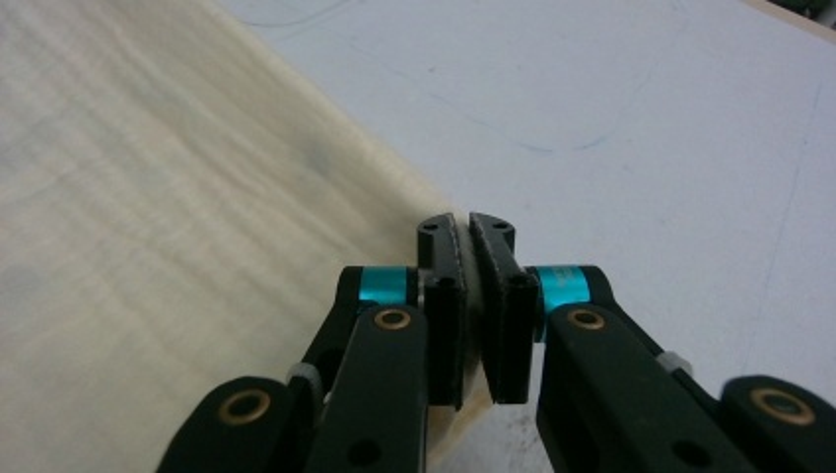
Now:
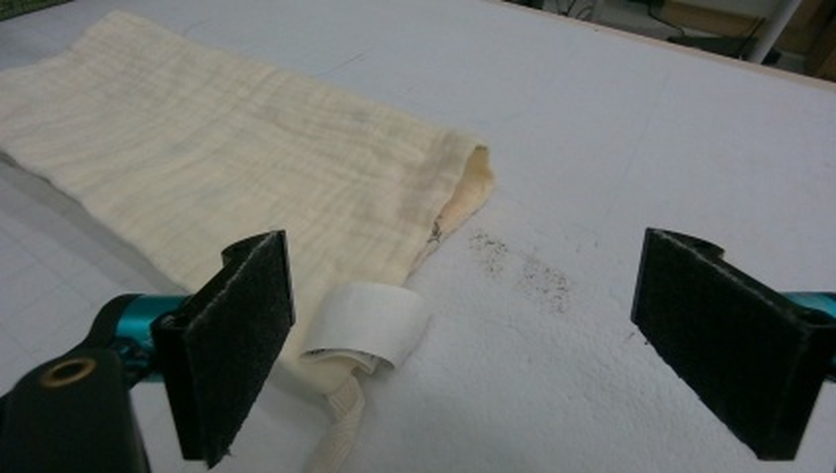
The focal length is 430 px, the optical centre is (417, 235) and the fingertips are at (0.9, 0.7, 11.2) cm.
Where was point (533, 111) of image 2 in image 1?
[622, 135]
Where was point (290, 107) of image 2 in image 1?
[208, 105]
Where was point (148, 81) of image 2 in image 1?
out of view
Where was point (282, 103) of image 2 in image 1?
[194, 90]
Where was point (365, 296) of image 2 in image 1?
out of view
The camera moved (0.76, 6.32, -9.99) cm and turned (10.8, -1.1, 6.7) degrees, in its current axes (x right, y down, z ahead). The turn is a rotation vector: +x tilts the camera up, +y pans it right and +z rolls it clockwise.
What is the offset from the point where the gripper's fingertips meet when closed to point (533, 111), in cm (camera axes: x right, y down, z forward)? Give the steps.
Match in image 1: (622, 135)
Lens distortion: small
Without the rotation = (622, 135) rotated by (-10.8, 1.1, -6.7) degrees = (618, 194)
Disparity in x = 618 − 533 = 85 px
Pixels from centre = 618 − 417 = 201 px
Depth = (focal length × move right − pixels from centre × move ahead) ÷ disparity = (430 × 0.76 − 201 × (-9.99)) ÷ 85 = (326.8 − (-2007.99)) ÷ 85 = 2334.79 ÷ 85 = 27.5 cm
Right of the camera = (x − centre x) × depth ÷ focal length = (533 − 417) × 27.5 ÷ 430 = 7.4 cm
Down from the camera = (y − centre y) × depth ÷ focal length = (111 − 235) × 27.5 ÷ 430 = -7.9 cm
From the fingertips = (right, down, depth) − fingertips = (7.4, -7.9, 27.5) − (0.9, 0.7, 11.2) = (6.5, -8.6, 16.3) cm
Between the fingers? no
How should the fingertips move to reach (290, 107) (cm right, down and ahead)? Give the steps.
Match in image 1: (208, 105)
Lens distortion: small
Without the rotation = (208, 105) rotated by (-10.8, 1.1, -6.7) degrees = (216, 214)
Disparity in y = 214 − 107 = 107 px
Pixels from centre = 214 − 235 = -21 px
Depth = (focal length × move down − pixels from centre × move ahead) ÷ disparity = (430 × 6.32 − (-21) × (-9.99)) ÷ 107 = (2717.6 − 209.79) ÷ 107 = 2507.81 ÷ 107 = 23.4 cm
Right of the camera = (x − centre x) × depth ÷ focal length = (290 − 417) × 23.4 ÷ 430 = -6.9 cm
Down from the camera = (y − centre y) × depth ÷ focal length = (107 − 235) × 23.4 ÷ 430 = -7.0 cm
From the fingertips = (right, down, depth) − fingertips = (-6.9, -7.0, 23.4) − (0.9, 0.7, 11.2) = (-7.8, -7.7, 12.2) cm
Between the fingers? no
